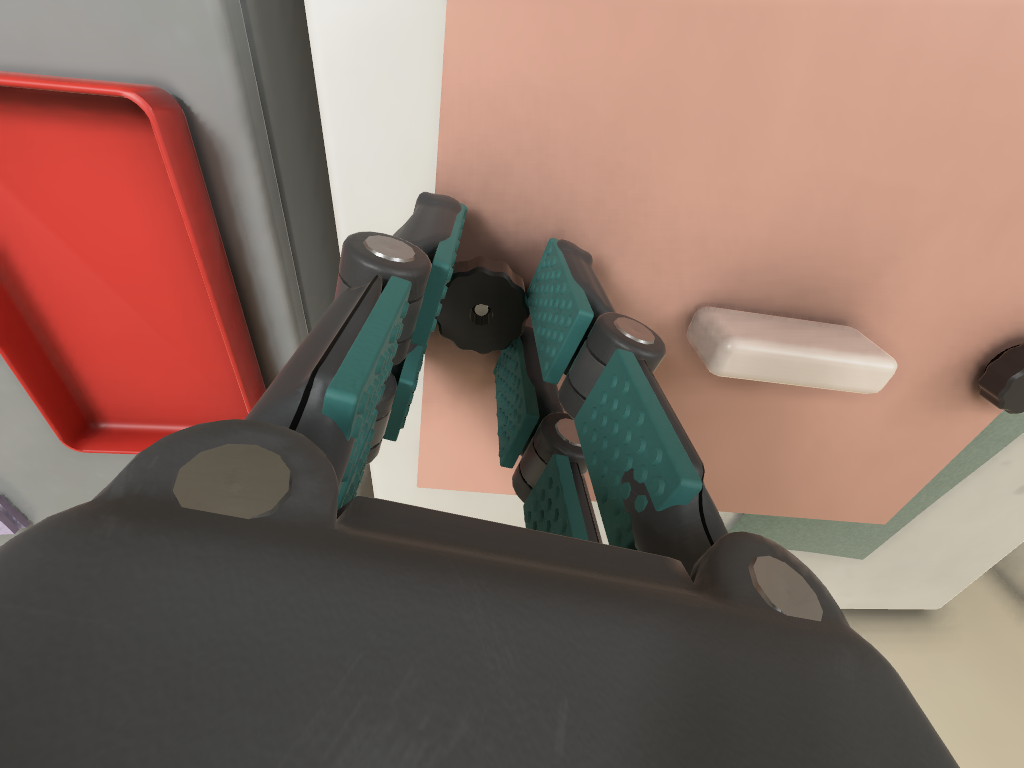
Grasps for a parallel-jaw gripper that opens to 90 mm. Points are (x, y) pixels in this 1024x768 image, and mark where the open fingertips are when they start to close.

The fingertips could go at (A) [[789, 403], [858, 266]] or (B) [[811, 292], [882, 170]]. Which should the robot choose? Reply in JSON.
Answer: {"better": "A", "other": "misses"}

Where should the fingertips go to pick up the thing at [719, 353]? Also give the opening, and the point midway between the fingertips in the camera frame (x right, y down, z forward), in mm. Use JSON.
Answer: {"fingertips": [[754, 387], [757, 268]], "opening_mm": 48, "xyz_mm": [82, -17, 153]}

